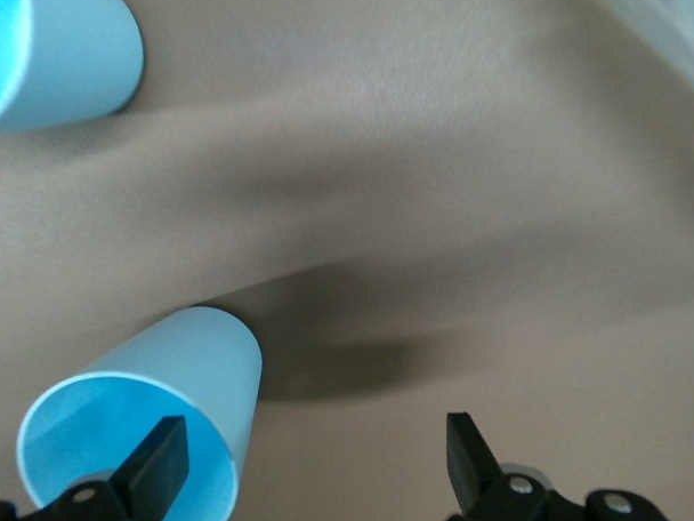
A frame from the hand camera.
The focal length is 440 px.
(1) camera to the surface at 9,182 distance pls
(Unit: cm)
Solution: 21.2 centimetres
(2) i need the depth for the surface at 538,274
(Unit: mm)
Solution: 213 millimetres
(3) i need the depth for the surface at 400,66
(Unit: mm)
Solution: 189 millimetres
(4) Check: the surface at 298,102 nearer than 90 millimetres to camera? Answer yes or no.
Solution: No
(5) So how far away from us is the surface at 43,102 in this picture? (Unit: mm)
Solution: 143 millimetres
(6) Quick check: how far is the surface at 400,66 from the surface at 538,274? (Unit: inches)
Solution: 4.6 inches
